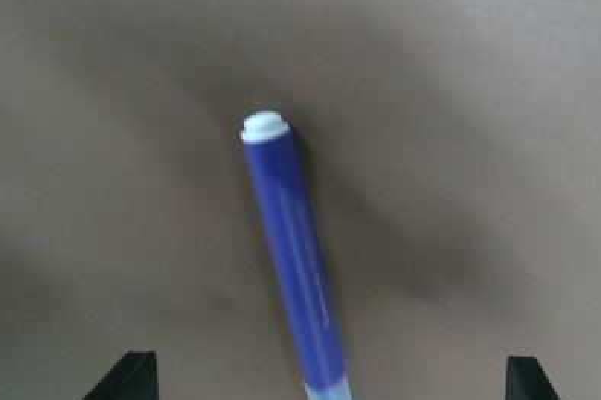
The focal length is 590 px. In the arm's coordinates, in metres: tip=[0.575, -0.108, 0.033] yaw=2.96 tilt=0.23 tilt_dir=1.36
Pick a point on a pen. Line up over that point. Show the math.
Pen: pixel (298, 278)
Where the gripper would land: (341, 288)
Error right in the picture ≈ -0.013 m
Error up in the picture ≈ 0.007 m
Picture right, in the arm's axes = (cos(yaw), sin(yaw)) = (cos(2.96), sin(2.96)) = (-0.984, 0.181)
Picture up, in the arm's axes = (-sin(yaw), cos(yaw)) = (-0.181, -0.984)
Move = error right × picture right + error up × picture up = -0.013 × (-0.984, 0.181) + 0.007 × (-0.181, -0.984) = (0.012, -0.009) m
Target = tip + move = (0.575, -0.108) + (0.012, -0.009) = (0.587, -0.117) m
Distance to move = √(0.012² + (-0.009)²) = 0.015 m
Lined up to begin with (within 0.02 m)? 0.015 < 0.02, so yes
